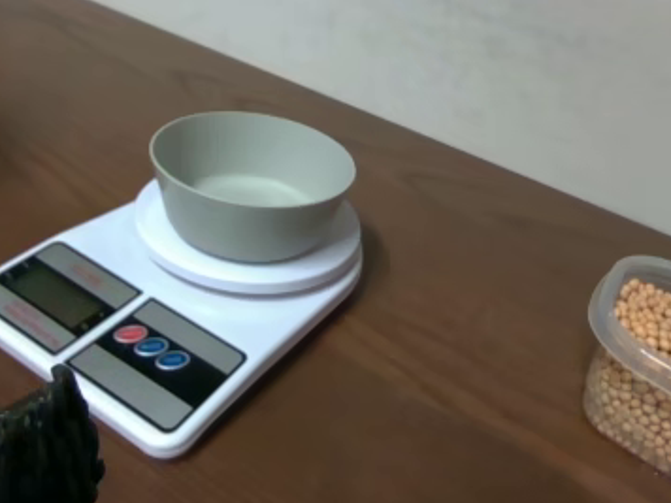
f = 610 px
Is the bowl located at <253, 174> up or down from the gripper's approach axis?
Move the gripper down.
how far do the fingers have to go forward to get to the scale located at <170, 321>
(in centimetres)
Close to 19.5 centimetres.
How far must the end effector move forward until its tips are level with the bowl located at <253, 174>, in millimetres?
Approx. 316 millimetres.
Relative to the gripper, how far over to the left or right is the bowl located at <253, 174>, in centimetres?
From here, 9.1 centimetres left.
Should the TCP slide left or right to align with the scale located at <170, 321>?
I'd say left.
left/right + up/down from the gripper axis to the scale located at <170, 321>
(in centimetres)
It's 11.3 centimetres left and 11.4 centimetres down.
